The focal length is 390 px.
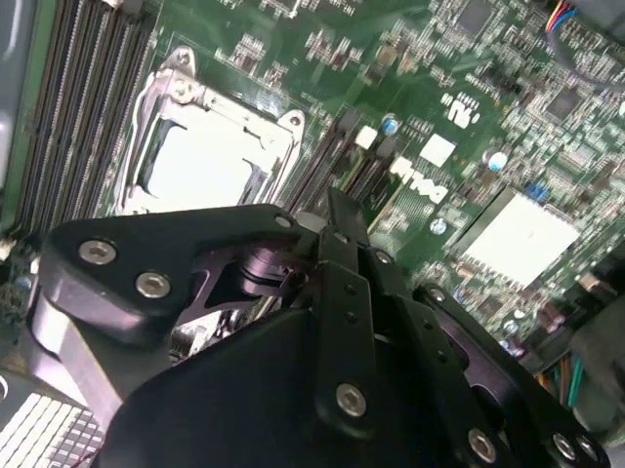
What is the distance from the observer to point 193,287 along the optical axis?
0.321 feet

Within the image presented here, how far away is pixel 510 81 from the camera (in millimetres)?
171

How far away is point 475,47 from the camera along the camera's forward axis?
165mm

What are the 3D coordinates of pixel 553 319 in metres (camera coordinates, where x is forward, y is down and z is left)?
(0.224, 0.052, -0.141)

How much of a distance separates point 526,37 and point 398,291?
0.128 meters

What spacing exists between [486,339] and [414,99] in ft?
0.367

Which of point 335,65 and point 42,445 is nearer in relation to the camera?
point 335,65

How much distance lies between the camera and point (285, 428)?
62mm

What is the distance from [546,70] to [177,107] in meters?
0.165

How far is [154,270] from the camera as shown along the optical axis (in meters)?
0.076

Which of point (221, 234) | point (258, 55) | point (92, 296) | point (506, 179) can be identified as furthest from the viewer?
point (506, 179)

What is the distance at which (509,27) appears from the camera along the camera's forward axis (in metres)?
0.161

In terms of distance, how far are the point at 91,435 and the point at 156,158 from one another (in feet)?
0.563

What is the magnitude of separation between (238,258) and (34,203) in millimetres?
165

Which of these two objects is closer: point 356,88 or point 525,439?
point 525,439

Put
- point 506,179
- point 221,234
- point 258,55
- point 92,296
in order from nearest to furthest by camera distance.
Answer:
point 92,296
point 221,234
point 258,55
point 506,179

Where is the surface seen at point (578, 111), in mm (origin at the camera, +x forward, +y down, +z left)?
(176, -55, -123)

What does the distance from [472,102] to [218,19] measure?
0.118 m

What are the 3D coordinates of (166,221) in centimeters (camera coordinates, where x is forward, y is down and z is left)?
(9.1, -0.2, 3.4)

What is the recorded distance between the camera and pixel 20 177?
0.656 ft

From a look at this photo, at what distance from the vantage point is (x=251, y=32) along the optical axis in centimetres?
16.5

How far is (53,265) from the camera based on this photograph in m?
0.068

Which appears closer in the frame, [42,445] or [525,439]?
[525,439]
